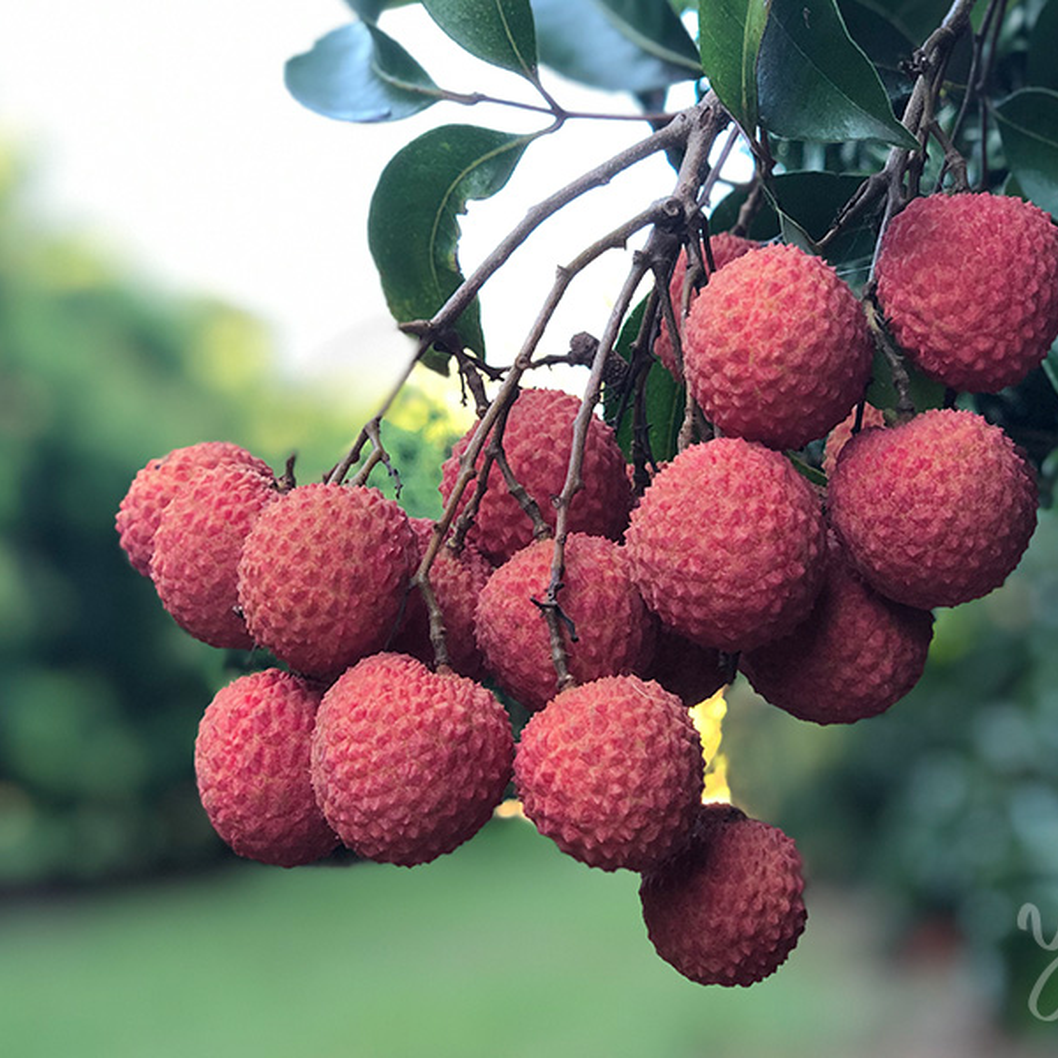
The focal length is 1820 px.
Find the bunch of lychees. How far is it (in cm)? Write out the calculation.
Pixel: (618, 582)
Opposite edges: (201, 787), (1055, 328)
Size in the image = √((1055 - 201)² + (787 - 328)²) = 970 px
Physical size ≈ 15.6 cm
Depth = focal length · physical size / size in the image = 1820 · 15.6 / 970 = 29.3 cm
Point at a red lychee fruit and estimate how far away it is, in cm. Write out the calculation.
Pixel: (409, 759)
Opposite edges: (404, 655), (413, 864)
Size in the image = √((413 - 404)² + (864 - 655)²) = 209 px
Physical size ≈ 3.2 cm
Depth = focal length · physical size / size in the image = 1820 · 3.2 / 209 = 27.9 cm
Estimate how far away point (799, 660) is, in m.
0.306
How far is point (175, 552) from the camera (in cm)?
30.6
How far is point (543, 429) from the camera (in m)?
0.312
